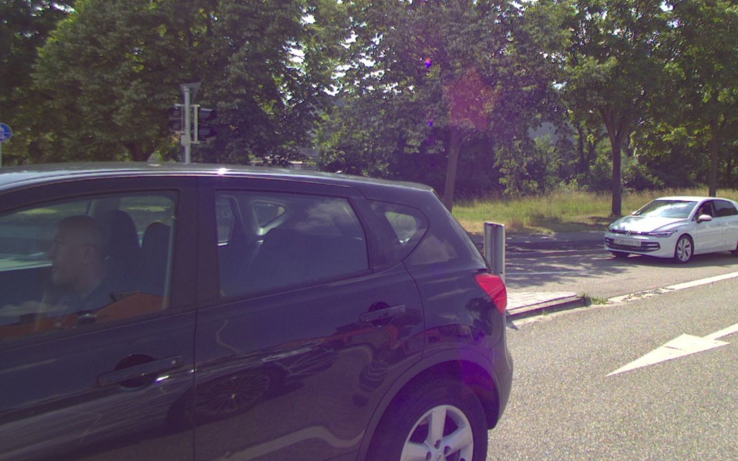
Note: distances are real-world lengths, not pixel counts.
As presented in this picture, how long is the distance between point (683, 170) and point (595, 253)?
44053mm

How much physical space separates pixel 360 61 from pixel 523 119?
5.23 m

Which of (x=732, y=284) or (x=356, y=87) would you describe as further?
(x=356, y=87)

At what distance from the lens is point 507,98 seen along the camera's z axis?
18.8m

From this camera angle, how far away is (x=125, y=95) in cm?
1877

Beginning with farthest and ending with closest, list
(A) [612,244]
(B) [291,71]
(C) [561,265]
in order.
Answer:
(B) [291,71] → (A) [612,244] → (C) [561,265]

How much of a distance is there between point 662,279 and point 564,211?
18.2 metres

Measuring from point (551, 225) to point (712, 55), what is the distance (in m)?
11.2

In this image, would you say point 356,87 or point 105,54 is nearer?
point 356,87

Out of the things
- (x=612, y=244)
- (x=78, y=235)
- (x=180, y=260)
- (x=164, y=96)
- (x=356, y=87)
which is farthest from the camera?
(x=164, y=96)

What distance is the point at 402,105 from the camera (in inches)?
654

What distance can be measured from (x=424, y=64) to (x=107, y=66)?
1134 cm

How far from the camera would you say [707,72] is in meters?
27.4

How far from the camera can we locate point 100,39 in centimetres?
1982

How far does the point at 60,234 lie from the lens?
2156 millimetres

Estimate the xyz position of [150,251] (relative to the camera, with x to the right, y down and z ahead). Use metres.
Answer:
(-1.13, 0.10, 3.21)

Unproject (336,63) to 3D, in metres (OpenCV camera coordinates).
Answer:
(-1.05, -5.21, 18.70)

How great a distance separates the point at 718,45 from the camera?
2150 cm

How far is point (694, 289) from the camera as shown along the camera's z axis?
335 inches

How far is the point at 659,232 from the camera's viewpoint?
11989mm

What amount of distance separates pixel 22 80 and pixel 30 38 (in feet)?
28.0

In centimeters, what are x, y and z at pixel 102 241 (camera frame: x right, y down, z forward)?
(-94, 3, 219)
